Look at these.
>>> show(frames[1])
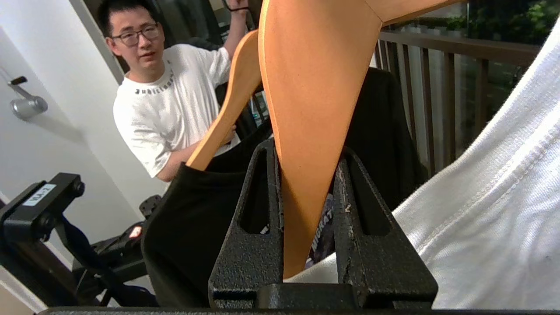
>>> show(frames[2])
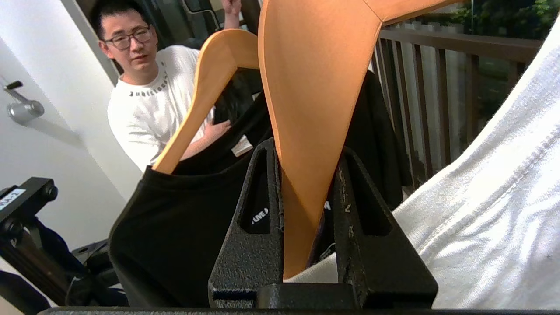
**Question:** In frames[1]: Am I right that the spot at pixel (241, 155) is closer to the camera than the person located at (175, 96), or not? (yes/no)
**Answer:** Yes

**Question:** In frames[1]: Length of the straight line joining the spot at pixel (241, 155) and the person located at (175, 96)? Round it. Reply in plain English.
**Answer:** Looks like 1.0 meters.

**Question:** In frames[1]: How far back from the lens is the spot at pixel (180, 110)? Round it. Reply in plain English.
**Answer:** I'd say 1.2 meters.

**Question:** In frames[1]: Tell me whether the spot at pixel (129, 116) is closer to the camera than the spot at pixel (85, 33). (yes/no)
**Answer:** Yes

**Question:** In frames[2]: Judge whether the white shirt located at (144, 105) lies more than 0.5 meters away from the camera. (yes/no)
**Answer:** Yes

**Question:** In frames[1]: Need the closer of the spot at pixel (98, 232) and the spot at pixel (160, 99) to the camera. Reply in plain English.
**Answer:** The spot at pixel (160, 99), by the look of it.

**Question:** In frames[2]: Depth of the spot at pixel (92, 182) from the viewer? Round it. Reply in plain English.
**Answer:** It's 1.7 meters away.

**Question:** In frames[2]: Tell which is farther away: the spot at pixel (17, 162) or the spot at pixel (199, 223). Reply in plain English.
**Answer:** The spot at pixel (17, 162), by depth.

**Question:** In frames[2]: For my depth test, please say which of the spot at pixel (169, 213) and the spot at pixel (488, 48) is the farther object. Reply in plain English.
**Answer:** the spot at pixel (488, 48)

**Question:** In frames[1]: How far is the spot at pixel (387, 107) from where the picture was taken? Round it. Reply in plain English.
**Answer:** That's 0.5 meters.

